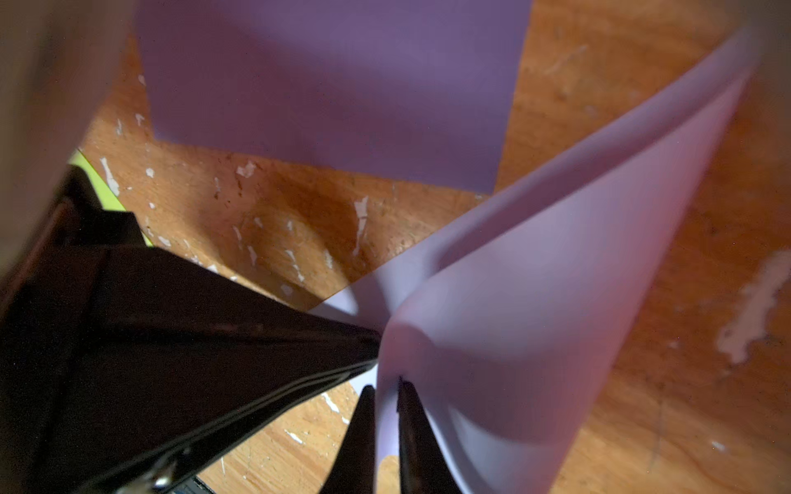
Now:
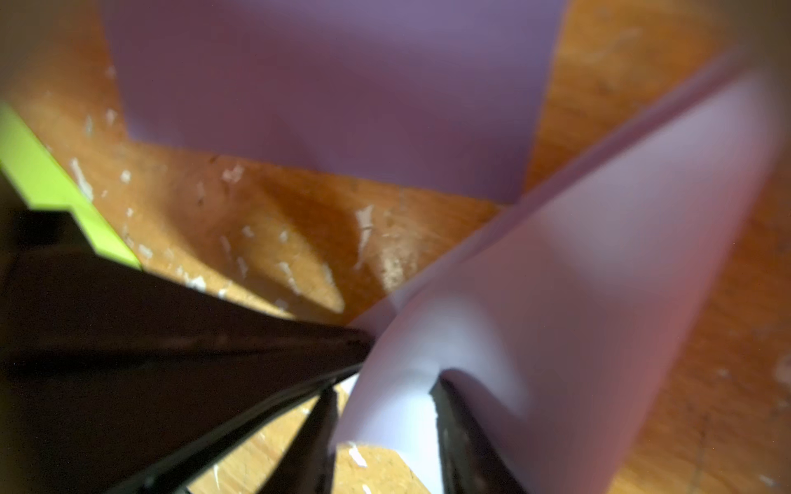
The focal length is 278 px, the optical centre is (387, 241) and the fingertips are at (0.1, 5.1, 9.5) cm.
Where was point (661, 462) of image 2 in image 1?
[626, 431]
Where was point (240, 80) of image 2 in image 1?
[256, 90]
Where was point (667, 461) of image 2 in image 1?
[631, 429]
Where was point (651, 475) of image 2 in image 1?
[617, 444]
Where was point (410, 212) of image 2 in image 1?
[400, 202]
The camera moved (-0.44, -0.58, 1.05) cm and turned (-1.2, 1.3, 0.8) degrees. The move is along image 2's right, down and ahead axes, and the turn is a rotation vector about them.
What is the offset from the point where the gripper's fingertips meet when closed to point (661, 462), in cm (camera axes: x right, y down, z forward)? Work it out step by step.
Match in image 1: (626, 431)
Lens distortion: small
Without the rotation = (626, 431) rotated by (1.2, -1.3, -0.8) degrees = (615, 416)
Parallax in x = 615 - 661 = -46 px
Pixels from centre = 615 - 387 = 228 px
Depth = (focal length · move right - pixels from centre · move ahead) / parallax = (278 · (-0.44) - 228 · 1.05) / (-46) = (-122.32 - 239.4) / (-46) = -361.72 / (-46) = 7.9 cm
Right of the camera ≈ 7.8 cm
Down from the camera ≈ 5.9 cm
Offset = (right, down, depth) - fingertips = (7.8, 5.9, 7.9) - (0.1, 5.1, 9.5) = (7.7, 0.8, -1.6) cm
Is that point where the fingertips would close? no
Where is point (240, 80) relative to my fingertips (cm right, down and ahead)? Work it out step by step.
Match in image 1: (256, 90)
Lens distortion: small
Without the rotation = (256, 90) rotated by (1.2, -1.3, -0.8) degrees = (244, 83)
Parallax in x = 244 - 240 = 4 px, too small to triangulate
Estimated depth ≈ 8.5 cm
Right of the camera ≈ -4.5 cm
Down from the camera ≈ -4.6 cm
Offset = (right, down, depth) - fingertips = (-4.5, -4.6, 8.5) - (0.1, 5.1, 9.5) = (-4.6, -9.7, -1.0) cm
Is that point where the fingertips would close? no
